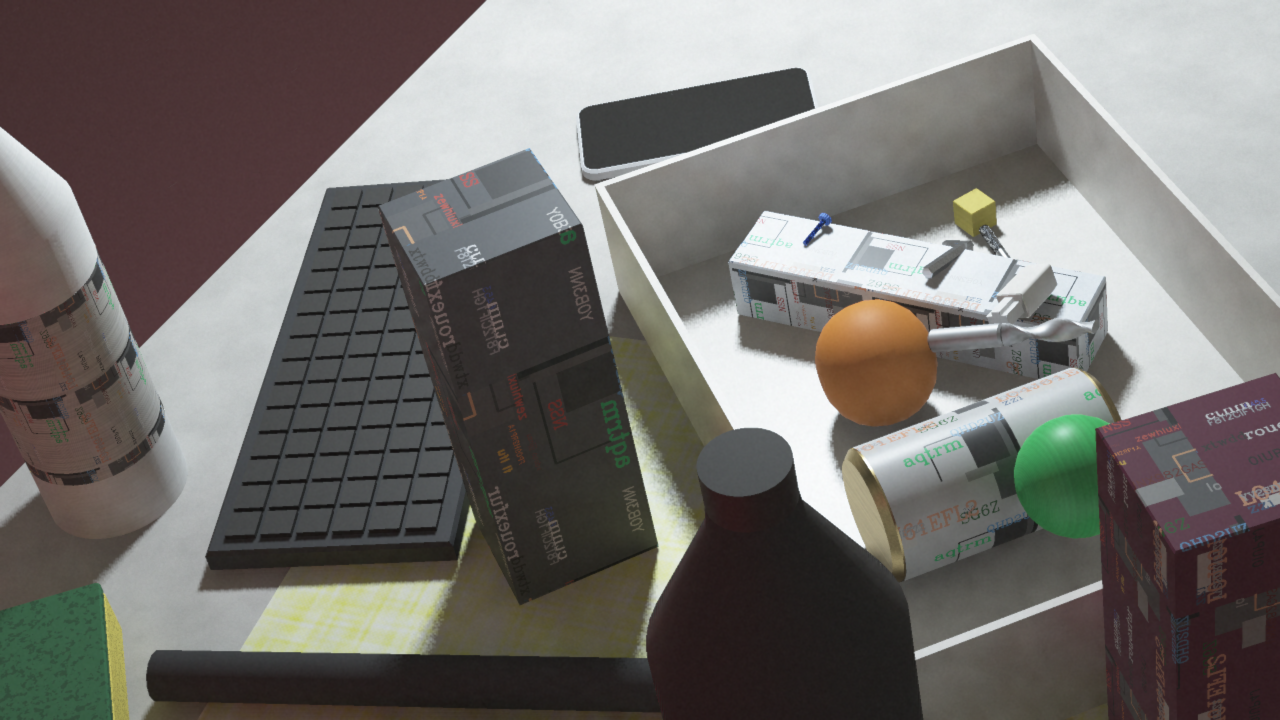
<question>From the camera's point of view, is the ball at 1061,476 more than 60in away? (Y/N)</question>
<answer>N</answer>
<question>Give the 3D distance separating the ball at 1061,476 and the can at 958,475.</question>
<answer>2.4in</answer>
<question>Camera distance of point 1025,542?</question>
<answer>41.6in</answer>
